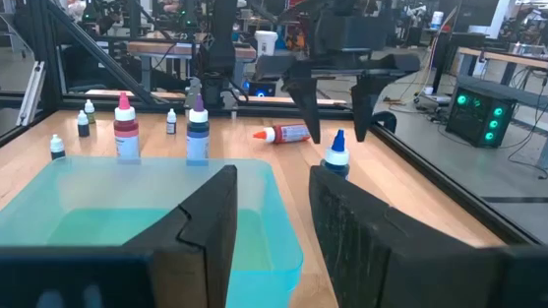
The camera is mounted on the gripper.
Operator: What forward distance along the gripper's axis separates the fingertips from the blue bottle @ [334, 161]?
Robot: 24.5 centimeters
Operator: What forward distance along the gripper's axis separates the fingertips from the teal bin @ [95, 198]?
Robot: 24.2 centimeters
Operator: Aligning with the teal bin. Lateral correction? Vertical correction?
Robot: Left: 19.7 centimeters; down: 16.1 centimeters
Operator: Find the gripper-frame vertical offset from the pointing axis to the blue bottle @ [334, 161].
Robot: Down: 11.2 centimeters
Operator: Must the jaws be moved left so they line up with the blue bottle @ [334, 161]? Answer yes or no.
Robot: No
